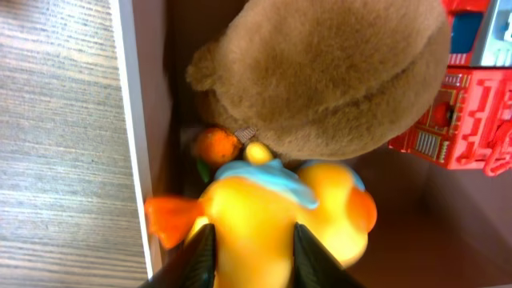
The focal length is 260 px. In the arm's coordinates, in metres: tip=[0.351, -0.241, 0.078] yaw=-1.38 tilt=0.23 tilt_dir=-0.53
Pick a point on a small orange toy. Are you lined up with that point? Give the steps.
Small orange toy: at (219, 145)
Going straight down, the gripper lands at: (253, 236)
Gap right in the image ≈ -0.011 m
Gap up in the image ≈ 0.021 m
Image right, in the arm's axes = (cos(yaw), sin(yaw)) = (cos(-1.38), sin(-1.38)) = (0.190, -0.982)
Image up, in the arm's axes = (-sin(yaw), cos(yaw)) = (0.982, 0.190)
Move = gap right * image right + gap up * image up = -0.011 * (0.190, -0.982) + 0.021 * (0.982, 0.190) = (0.019, 0.015) m
Target = tip + move = (0.351, -0.241) + (0.019, 0.015) = (0.370, -0.226) m
Distance to move = sqrt(0.019^2 + 0.015^2) = 0.024 m
Lined up (within 0.02 m)? 0.024 >= 0.02, so no
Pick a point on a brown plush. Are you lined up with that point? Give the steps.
Brown plush: at (318, 73)
Going straight down, the gripper lands at: (253, 236)
Gap right in the image ≈ 0.027 m
Gap up in the image ≈ 0.058 m
Image right, in the arm's axes = (cos(yaw), sin(yaw)) = (cos(-1.38), sin(-1.38)) = (0.190, -0.982)
Image up, in the arm's axes = (-sin(yaw), cos(yaw)) = (0.982, 0.190)
Move = gap right * image right + gap up * image up = 0.027 * (0.190, -0.982) + 0.058 * (0.982, 0.190) = (0.062, -0.015) m
Target = tip + move = (0.351, -0.241) + (0.062, -0.015) = (0.413, -0.256) m
Distance to move = sqrt(0.062^2 + (-0.015)^2) = 0.064 m
Lined up (within 0.02 m)? 0.064 >= 0.02, so no
